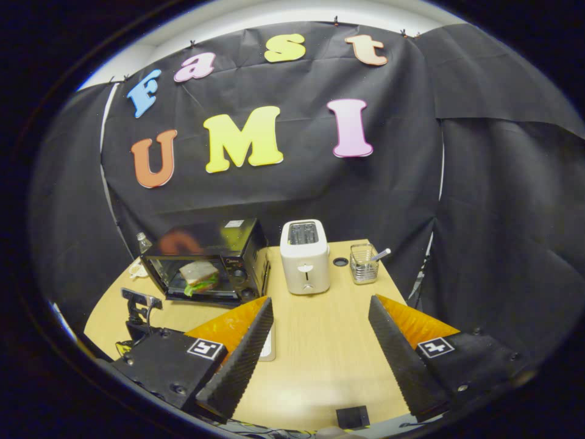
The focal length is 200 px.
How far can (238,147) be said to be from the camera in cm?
77.7

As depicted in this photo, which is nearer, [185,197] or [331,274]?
[331,274]

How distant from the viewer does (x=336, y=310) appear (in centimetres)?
40.8

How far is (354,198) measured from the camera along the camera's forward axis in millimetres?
800

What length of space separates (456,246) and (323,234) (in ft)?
2.19

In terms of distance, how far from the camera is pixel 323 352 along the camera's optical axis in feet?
0.98

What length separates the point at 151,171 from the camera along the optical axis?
2.661 feet

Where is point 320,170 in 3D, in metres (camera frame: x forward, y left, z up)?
(0.770, -0.112, 0.228)

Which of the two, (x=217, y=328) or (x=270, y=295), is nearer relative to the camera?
(x=217, y=328)

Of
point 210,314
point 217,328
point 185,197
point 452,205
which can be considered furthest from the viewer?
point 185,197

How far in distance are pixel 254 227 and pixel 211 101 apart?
724mm

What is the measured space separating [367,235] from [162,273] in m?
0.84

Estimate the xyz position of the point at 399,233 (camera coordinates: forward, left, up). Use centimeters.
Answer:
(83.8, -51.2, -7.7)

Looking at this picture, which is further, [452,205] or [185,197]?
[185,197]

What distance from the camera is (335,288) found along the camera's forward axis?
0.48 meters

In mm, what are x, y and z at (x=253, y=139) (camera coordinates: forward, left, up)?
(761, 172, 386)

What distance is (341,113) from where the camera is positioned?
67.3 centimetres

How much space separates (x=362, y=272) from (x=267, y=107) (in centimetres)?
79.9

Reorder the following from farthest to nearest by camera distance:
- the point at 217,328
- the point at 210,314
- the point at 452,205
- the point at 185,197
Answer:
the point at 185,197 → the point at 452,205 → the point at 210,314 → the point at 217,328

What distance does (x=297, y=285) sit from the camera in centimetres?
46.4

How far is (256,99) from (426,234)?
1.09 meters

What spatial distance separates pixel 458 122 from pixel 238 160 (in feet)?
3.21

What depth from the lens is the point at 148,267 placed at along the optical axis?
17.09 inches
